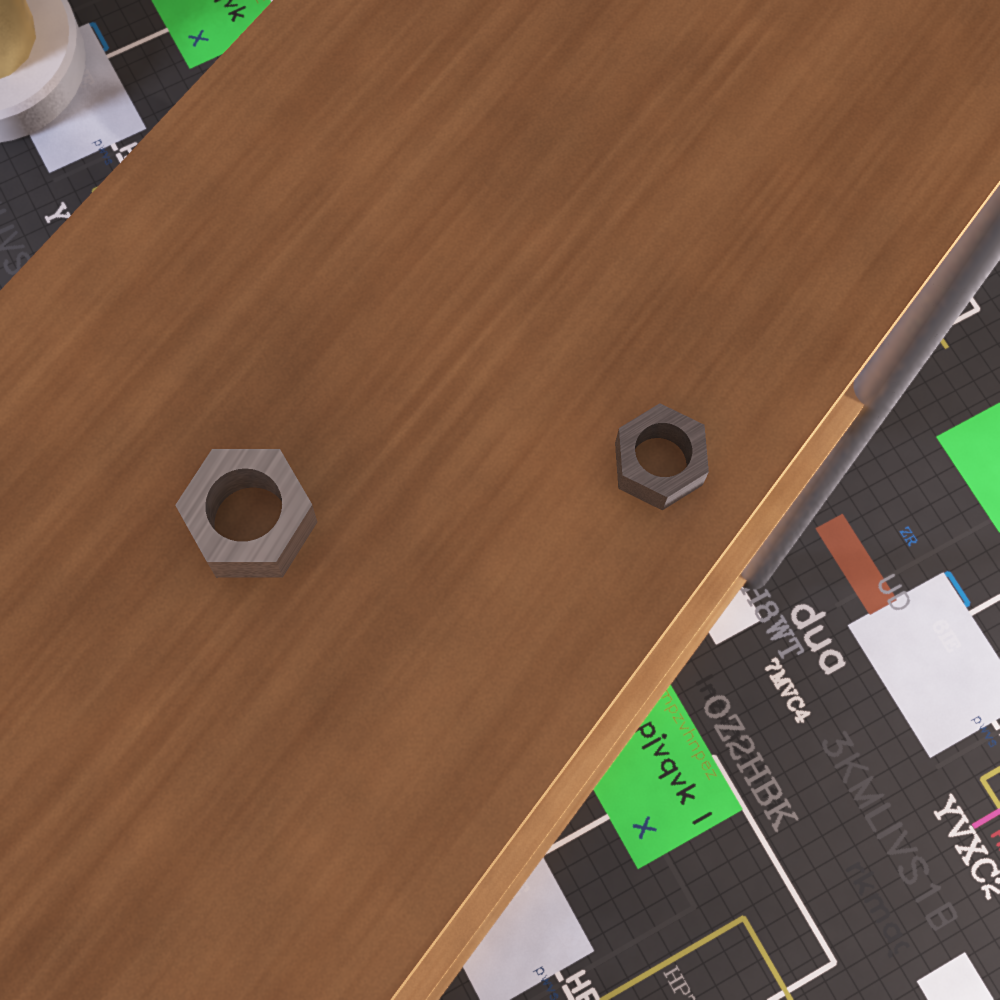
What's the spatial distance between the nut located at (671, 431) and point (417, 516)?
My estimate is 6.1 cm.
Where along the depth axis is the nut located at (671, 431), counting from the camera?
Somewhere near 36.6 cm.
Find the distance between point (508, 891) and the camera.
Looks like 93.7 cm.
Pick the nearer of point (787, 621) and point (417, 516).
Point (417, 516), it seems.
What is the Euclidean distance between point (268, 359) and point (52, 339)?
I get 5.0 cm.
